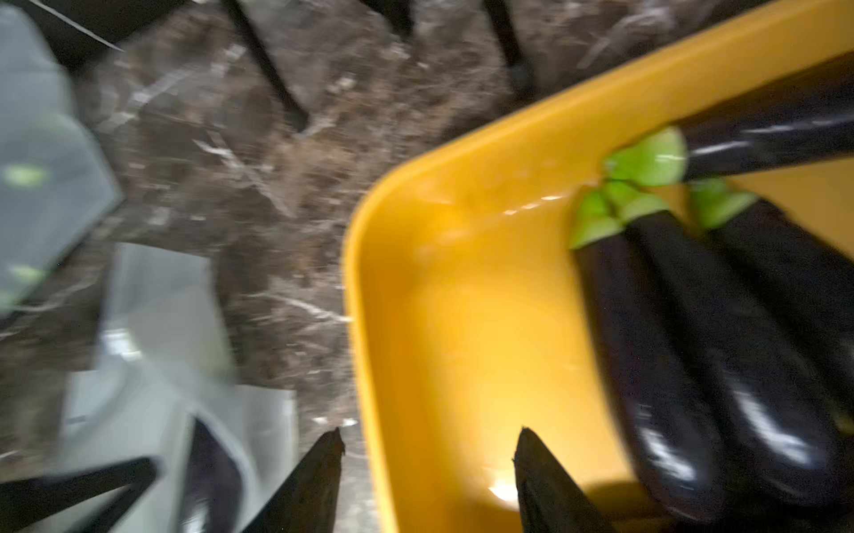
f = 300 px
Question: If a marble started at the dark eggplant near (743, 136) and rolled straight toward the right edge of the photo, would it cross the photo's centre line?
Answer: no

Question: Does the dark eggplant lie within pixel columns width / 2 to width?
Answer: yes

